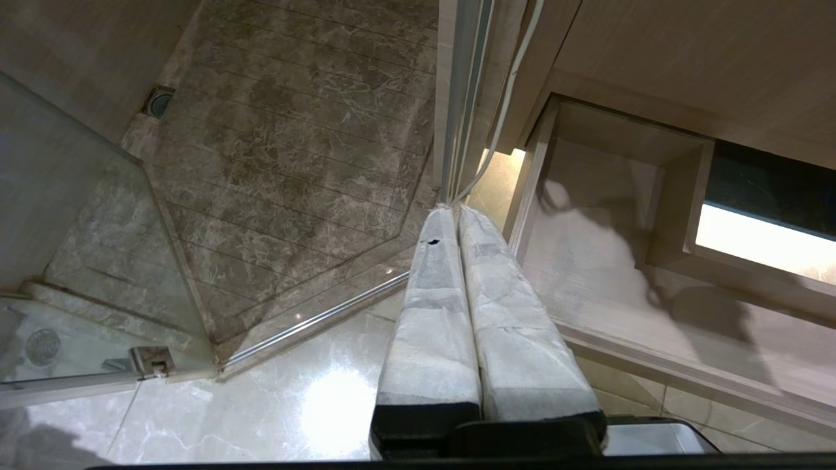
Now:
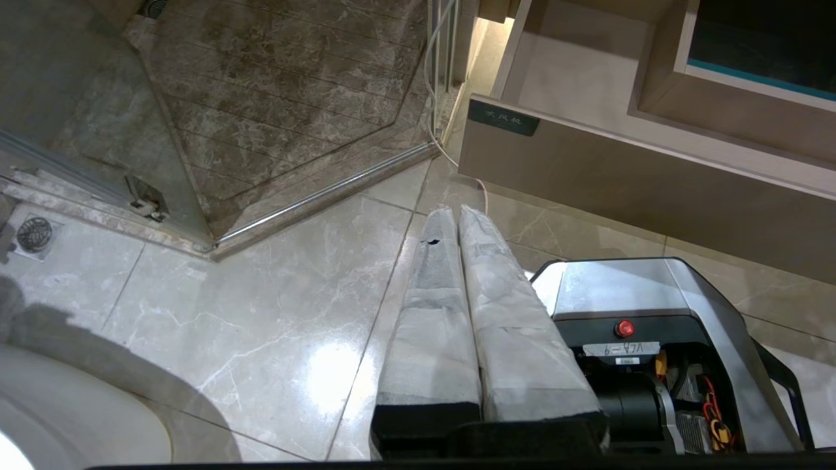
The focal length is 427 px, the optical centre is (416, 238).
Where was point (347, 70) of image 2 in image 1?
[351, 178]
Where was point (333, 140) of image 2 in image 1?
[337, 255]
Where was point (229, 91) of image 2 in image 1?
[233, 200]
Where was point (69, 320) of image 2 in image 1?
[75, 442]
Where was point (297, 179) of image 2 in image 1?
[302, 295]
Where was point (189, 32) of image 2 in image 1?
[192, 134]
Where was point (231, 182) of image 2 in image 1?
[236, 298]
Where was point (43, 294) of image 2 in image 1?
[48, 415]
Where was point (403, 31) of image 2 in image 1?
[408, 135]
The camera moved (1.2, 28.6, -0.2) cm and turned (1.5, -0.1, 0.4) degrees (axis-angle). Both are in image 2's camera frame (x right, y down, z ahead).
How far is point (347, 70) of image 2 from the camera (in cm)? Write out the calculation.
Match in image 1: (351, 178)
Lens distortion: small
Corrected for the turn = (351, 178) rotated by (-1.5, 0.1, -0.4) degrees = (352, 190)
Shift in y = 190 − 70 = 120 px
Pixels from centre = 190 − 238 = -48 px
Depth = (focal length × move down − pixels from centre × move ahead) ÷ shift = (427 × 28.6 − (-48) × (-0.2)) ÷ 120 = (12212.2 − 9.6) ÷ 120 = 12202.6 ÷ 120 = 101.7 cm
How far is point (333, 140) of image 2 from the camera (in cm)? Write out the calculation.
Match in image 1: (337, 255)
Lens distortion: small
Corrected for the turn = (337, 255) rotated by (-1.5, 0.1, -0.4) degrees = (338, 267)
Shift in y = 267 − 140 = 127 px
Pixels from centre = 267 − 238 = 29 px
Depth = (focal length × move down − pixels from centre × move ahead) ÷ shift = (427 × 28.6 − 29 × (-0.2)) ÷ 127 = (12212.2 − (-5.8)) ÷ 127 = 12218 ÷ 127 = 96.2 cm
